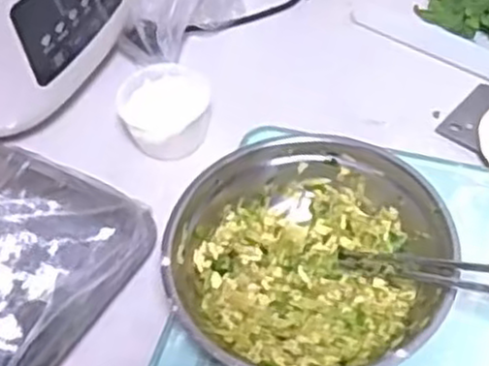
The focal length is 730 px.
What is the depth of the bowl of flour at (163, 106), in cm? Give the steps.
Edge pixels: (163, 63), (163, 160)
Physical span ~ 8.4 cm
Apparent span = 160 - 63 = 97 px
Depth = focal length * physical span / apparent span = 730 * 8.4 / 97 = 63.2 cm
